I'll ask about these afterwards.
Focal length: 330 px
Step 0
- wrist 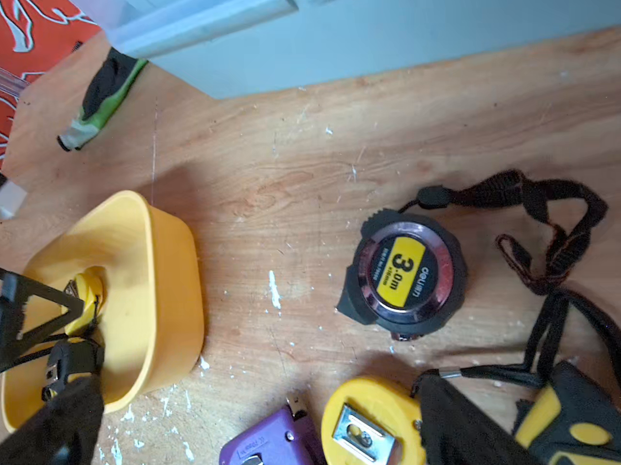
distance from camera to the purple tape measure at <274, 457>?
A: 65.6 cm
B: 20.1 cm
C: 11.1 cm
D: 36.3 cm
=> B
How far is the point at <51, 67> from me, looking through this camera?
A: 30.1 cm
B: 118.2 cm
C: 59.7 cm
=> C
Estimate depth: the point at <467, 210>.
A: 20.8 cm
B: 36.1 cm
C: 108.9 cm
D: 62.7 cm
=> A
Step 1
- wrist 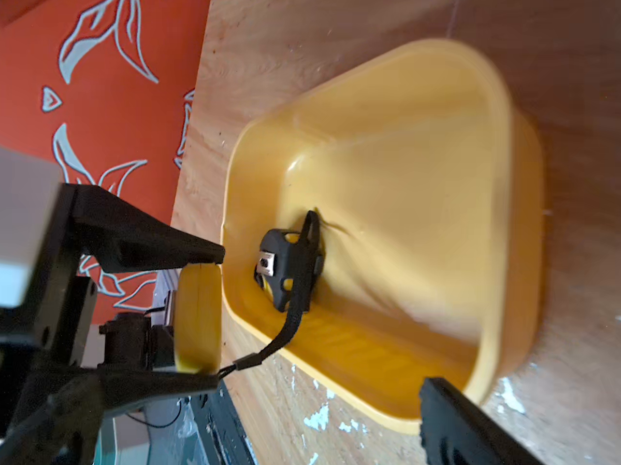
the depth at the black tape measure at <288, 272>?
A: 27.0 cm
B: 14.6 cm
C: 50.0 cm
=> A
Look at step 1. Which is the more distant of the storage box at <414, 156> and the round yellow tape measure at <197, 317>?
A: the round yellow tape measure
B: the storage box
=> B
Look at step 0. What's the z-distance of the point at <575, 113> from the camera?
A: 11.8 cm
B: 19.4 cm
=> B
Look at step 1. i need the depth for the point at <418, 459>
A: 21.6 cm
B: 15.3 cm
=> A
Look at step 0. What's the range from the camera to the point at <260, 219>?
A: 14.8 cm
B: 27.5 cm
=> B
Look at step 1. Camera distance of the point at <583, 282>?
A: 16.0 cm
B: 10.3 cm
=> A
